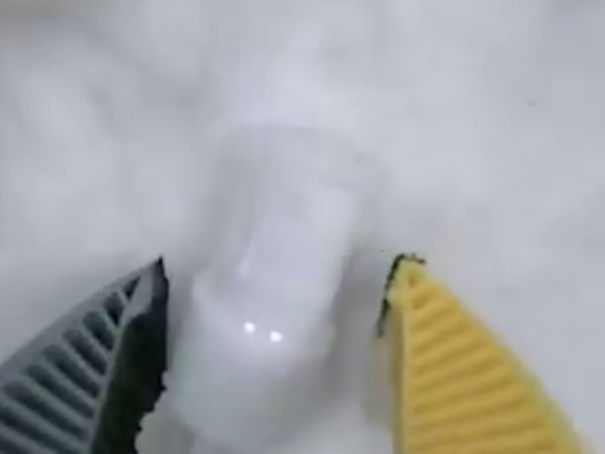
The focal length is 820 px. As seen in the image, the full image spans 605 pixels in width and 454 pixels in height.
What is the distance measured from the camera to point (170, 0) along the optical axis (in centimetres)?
12.8

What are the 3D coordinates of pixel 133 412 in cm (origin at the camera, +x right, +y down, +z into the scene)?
(-2.3, 2.5, 11.0)

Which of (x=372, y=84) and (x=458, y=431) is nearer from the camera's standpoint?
(x=458, y=431)

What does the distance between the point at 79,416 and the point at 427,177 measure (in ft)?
0.224

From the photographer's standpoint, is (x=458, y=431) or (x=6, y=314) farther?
(x=6, y=314)

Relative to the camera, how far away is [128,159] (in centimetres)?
13.8

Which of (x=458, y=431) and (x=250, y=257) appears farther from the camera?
(x=250, y=257)

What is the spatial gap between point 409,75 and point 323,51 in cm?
1.4

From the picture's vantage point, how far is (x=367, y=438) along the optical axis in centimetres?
15.4

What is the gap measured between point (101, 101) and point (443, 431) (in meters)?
0.076

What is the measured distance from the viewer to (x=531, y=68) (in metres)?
0.129

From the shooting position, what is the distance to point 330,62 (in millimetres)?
130

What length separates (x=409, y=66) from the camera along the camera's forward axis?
0.130m

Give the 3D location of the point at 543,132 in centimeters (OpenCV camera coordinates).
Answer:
(3.8, -1.5, 13.3)

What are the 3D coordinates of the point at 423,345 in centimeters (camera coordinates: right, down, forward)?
(1.6, 1.5, 11.1)

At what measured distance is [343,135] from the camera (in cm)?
13.4

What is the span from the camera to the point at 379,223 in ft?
0.456

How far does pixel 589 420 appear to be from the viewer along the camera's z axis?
0.153 meters

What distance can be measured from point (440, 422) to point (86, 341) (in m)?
0.046
